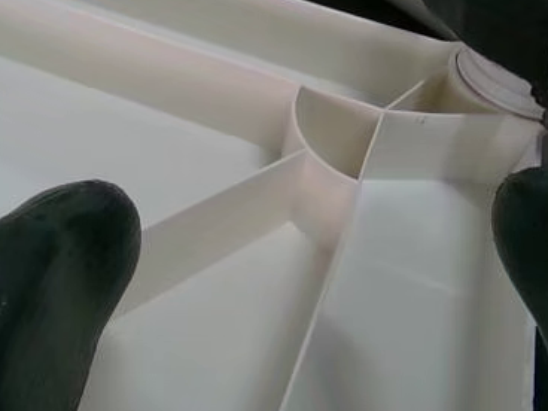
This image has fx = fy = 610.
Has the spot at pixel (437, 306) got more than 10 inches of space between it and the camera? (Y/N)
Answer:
N
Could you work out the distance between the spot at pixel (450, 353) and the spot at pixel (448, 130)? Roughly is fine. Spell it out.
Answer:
three inches
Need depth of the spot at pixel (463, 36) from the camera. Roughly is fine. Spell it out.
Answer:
eight inches
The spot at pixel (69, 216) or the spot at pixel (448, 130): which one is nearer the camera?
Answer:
the spot at pixel (69, 216)
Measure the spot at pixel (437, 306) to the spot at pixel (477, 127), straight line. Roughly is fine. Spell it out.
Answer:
three inches
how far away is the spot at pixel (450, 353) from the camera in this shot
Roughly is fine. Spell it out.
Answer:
seven inches
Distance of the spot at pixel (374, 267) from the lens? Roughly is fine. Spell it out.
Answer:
seven inches
